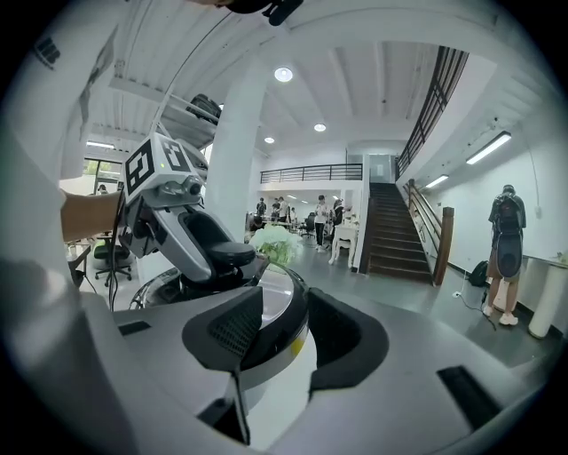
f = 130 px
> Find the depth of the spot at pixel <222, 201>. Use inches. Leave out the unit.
34.0
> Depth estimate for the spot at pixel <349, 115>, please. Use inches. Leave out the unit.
200.5
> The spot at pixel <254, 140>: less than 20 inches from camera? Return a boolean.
false
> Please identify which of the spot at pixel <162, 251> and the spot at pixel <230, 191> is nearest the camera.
spot at pixel <162, 251>
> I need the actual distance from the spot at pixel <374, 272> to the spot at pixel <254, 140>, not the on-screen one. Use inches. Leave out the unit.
104.3
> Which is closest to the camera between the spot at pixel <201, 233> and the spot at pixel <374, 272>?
spot at pixel <201, 233>
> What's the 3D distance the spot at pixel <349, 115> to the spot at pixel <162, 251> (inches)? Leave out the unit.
311.4
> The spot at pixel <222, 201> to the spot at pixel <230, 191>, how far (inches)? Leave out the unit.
3.7
